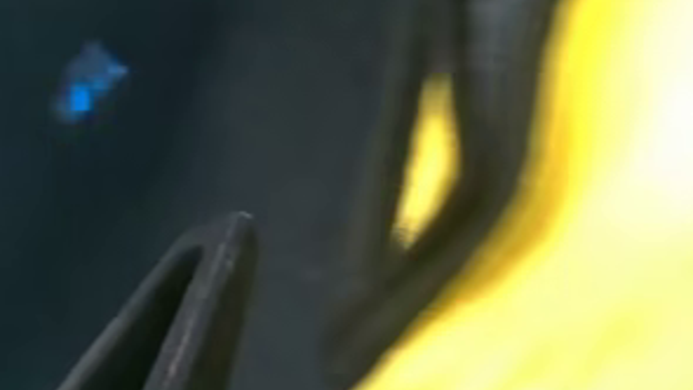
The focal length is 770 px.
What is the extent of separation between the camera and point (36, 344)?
0.247 meters

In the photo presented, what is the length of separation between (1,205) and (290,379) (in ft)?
0.385

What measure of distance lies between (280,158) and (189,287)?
115mm

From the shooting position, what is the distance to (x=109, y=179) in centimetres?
24.4

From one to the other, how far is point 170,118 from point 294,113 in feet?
0.137

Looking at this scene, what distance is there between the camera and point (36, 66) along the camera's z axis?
0.260 m

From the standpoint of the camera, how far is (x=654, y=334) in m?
0.158

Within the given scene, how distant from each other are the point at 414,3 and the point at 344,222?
6.2 cm

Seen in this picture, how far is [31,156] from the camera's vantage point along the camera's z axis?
0.841ft

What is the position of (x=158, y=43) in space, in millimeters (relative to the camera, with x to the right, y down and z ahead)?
(-56, -45, 244)

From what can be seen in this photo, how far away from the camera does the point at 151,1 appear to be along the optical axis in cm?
24.7

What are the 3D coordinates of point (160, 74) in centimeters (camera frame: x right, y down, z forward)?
(-5.5, -3.6, 24.2)

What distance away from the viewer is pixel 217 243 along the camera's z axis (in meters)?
0.117

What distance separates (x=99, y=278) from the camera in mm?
240

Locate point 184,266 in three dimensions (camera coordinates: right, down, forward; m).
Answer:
(-0.023, 0.011, 0.112)

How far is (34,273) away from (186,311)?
6.54 inches

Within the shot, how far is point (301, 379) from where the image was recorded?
209 mm
